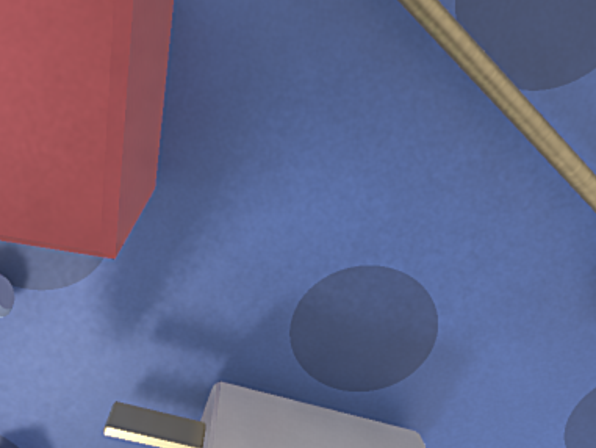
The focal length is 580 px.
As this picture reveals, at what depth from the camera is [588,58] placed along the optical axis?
0.283ft

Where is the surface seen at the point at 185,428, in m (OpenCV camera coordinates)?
(-0.019, 0.034, 0.093)

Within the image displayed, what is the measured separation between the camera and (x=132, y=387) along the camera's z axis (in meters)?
0.105

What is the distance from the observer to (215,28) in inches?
3.26

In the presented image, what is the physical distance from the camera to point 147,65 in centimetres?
6.8

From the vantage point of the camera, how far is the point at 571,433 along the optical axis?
113mm

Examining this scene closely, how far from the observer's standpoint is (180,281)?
9.7 centimetres

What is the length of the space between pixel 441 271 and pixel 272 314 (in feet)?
0.098

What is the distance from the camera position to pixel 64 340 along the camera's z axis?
10.0 centimetres

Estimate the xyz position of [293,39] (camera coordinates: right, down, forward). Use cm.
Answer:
(-0.1, -2.6, 8.4)

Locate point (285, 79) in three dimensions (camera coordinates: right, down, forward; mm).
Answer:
(-2, -21, 86)

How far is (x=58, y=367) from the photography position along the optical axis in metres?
0.103

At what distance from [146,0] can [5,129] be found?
0.064ft

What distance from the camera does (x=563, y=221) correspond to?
9.6cm
